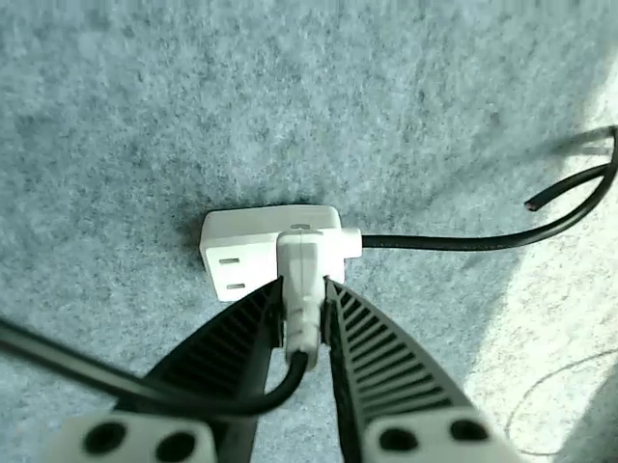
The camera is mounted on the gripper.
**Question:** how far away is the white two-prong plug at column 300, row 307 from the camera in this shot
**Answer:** approximately 11.8 centimetres

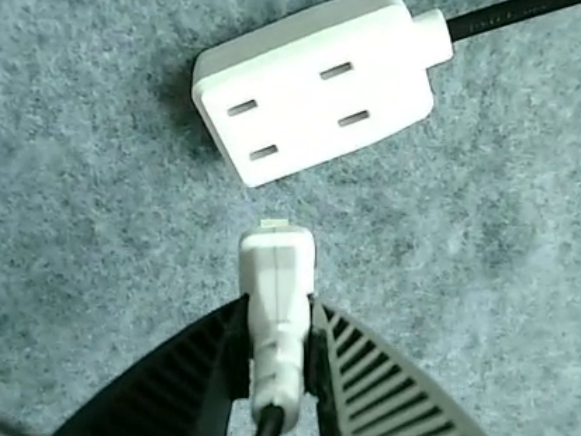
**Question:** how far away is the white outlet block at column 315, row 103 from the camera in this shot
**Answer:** approximately 13.9 centimetres

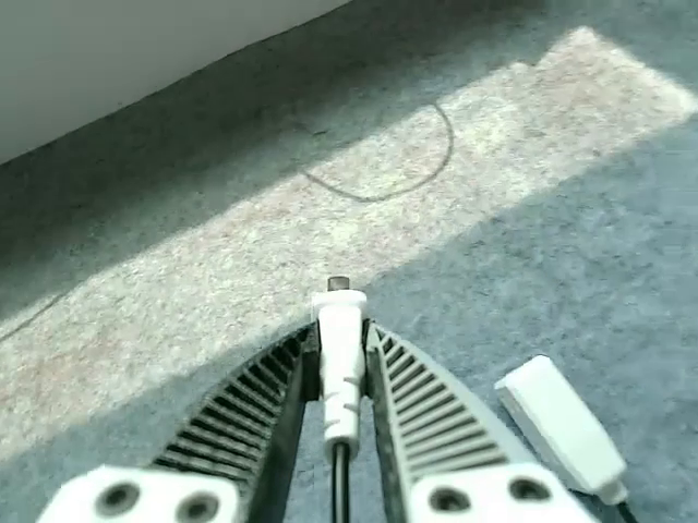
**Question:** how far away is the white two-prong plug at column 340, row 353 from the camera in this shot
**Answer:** approximately 12.2 centimetres

